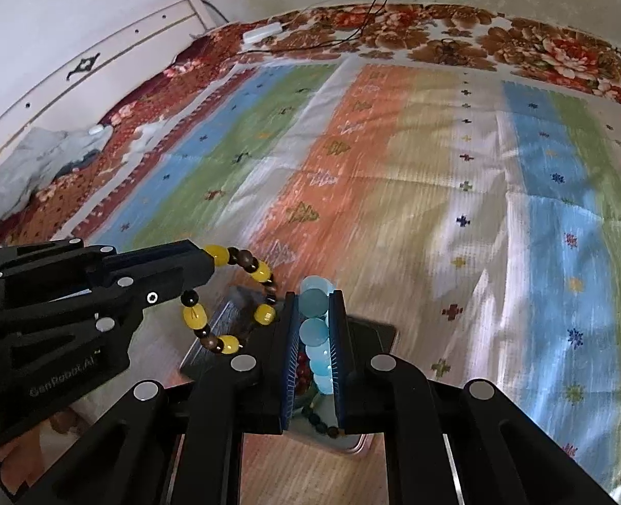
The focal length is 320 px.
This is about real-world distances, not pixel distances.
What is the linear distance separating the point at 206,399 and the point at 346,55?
2.735 feet

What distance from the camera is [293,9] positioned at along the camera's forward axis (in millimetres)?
917

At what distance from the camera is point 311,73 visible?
65.1cm

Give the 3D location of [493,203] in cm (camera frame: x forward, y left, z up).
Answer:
(32.8, -21.7, 5.5)

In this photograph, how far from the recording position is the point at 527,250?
0.928 ft

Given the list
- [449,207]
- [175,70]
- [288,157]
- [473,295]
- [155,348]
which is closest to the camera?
[473,295]

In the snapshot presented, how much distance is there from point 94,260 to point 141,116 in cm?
76.7

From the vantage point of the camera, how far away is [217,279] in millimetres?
339

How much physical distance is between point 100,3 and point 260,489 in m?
1.325

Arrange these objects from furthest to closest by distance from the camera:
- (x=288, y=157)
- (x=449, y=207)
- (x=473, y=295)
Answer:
(x=288, y=157), (x=449, y=207), (x=473, y=295)

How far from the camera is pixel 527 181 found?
0.336m

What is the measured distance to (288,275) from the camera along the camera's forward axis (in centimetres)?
32.9

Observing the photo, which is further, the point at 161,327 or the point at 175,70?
the point at 175,70

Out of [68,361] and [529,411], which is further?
[529,411]

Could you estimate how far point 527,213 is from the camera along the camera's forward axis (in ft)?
1.005

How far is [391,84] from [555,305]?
0.511m

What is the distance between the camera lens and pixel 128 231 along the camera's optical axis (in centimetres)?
42.6

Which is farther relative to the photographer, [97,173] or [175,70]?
[175,70]

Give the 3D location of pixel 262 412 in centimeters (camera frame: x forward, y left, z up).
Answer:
(6.8, 1.2, -3.8)

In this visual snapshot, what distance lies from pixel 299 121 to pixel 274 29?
0.652 metres

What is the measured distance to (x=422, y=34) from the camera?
0.688 metres

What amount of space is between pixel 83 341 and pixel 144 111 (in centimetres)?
85.0

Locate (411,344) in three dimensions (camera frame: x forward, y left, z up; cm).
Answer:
(25.8, -8.7, -8.1)
